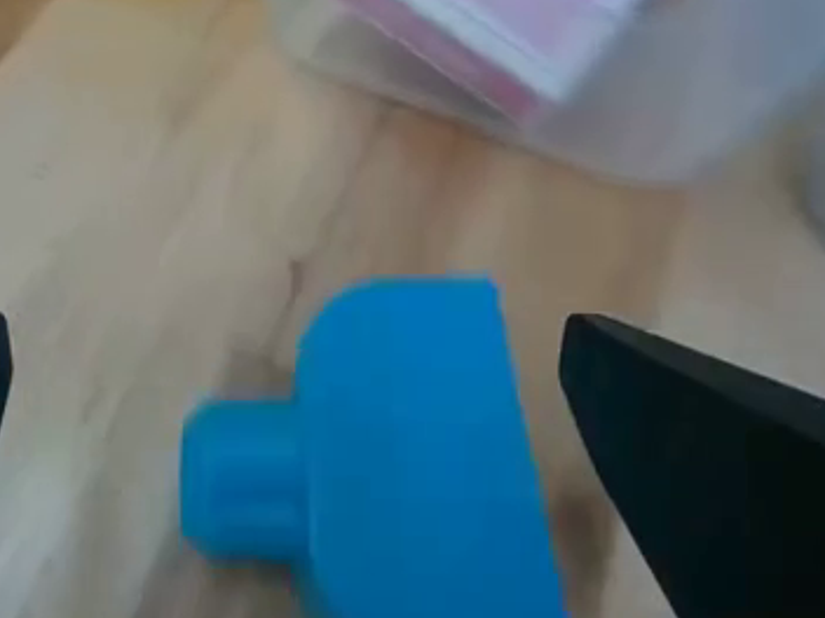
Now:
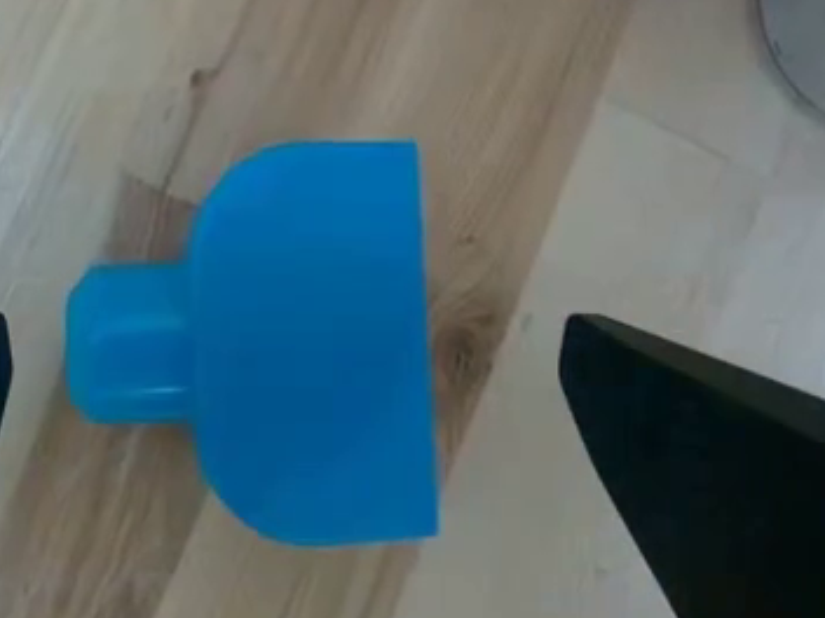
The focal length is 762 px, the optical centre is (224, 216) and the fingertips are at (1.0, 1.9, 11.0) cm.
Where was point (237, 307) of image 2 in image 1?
[342, 412]
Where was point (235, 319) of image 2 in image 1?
[341, 423]
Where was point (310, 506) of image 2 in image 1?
[428, 612]
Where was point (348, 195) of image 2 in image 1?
[434, 316]
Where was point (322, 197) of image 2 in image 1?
[410, 317]
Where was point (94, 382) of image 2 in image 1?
[208, 508]
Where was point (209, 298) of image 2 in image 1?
[315, 411]
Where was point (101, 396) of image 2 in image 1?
[215, 523]
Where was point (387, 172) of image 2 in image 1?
[468, 302]
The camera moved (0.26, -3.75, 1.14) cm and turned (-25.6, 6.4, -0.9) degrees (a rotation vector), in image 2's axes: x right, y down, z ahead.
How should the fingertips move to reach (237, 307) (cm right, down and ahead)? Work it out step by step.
Match in image 1: (342, 412)
Lens distortion: small
Corrected for the turn = (342, 412) rotated by (25.6, -6.4, 0.9) degrees = (253, 66)
Shift in y = 66 - 307 = -241 px
Pixels from centre = 66 - 216 = -150 px
Depth = (focal length * move down - pixels from centre * move ahead) / shift = (762 * (-3.75) - (-150) * 1.14) / (-241) = (-2857.5 - (-171)) / (-241) = -2686.5 / (-241) = 11.1 cm
Right of the camera = (x - centre x) * depth / focal length = (237 - 224) * 11.1 / 762 = 0.2 cm
Down from the camera = (y - centre y) * depth / focal length = (307 - 216) * 11.1 / 762 = 1.3 cm
Offset = (right, down, depth) - fingertips = (0.2, 1.3, 11.1) - (1.0, 1.9, 11.0) = (-0.8, -0.6, 0.1) cm
Is that point where the fingertips would close? yes
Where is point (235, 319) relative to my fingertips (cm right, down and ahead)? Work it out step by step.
Match in image 1: (341, 423)
Lens distortion: small
Corrected for the turn = (341, 423) rotated by (25.6, -6.4, 0.9) degrees = (252, 77)
Shift in y = 77 - 319 = -242 px
Pixels from centre = 77 - 216 = -139 px
Depth = (focal length * move down - pixels from centre * move ahead) / shift = (762 * (-3.75) - (-139) * 1.14) / (-242) = (-2857.5 - (-158.46)) / (-242) = -2699.04 / (-242) = 11.2 cm
Right of the camera = (x - centre x) * depth / focal length = (235 - 224) * 11.2 / 762 = 0.2 cm
Down from the camera = (y - centre y) * depth / focal length = (319 - 216) * 11.2 / 762 = 1.5 cm
Offset = (right, down, depth) - fingertips = (0.2, 1.5, 11.2) - (1.0, 1.9, 11.0) = (-0.8, -0.4, 0.2) cm
Is that point where the fingertips would close? yes
